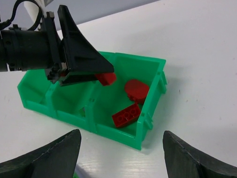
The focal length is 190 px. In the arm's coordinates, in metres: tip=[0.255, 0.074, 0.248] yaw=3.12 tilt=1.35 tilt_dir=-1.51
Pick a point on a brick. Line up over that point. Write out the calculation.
Brick: at (126, 115)
Going straight down, the gripper lands at: (168, 173)
Error right in the image ≈ -0.073 m
Error up in the image ≈ 0.117 m
Image right, in the arm's axes = (cos(yaw), sin(yaw)) = (cos(3.12), sin(3.12)) = (-1.000, 0.022)
Image up, in the arm's axes = (-sin(yaw), cos(yaw)) = (-0.022, -1.000)
Move = error right × image right + error up × image up = -0.073 × (-1.000, 0.022) + 0.117 × (-0.022, -1.000) = (0.070, -0.119) m
Target = tip + move = (0.255, 0.074) + (0.070, -0.119) = (0.325, -0.045) m
Distance to move = √(0.070² + (-0.119)²) = 0.138 m
Lined up to begin with (within 0.02 m)? 0.138 ≥ 0.02, so no
